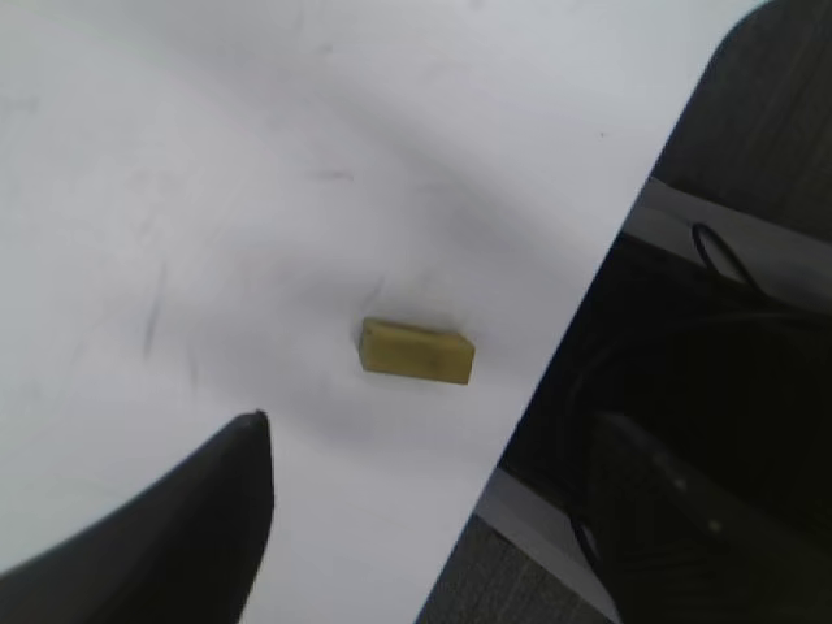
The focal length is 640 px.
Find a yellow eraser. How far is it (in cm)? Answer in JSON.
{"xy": [416, 351], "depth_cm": 18.8}
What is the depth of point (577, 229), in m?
0.208
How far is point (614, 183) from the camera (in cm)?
20.8
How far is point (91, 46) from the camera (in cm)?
17.4
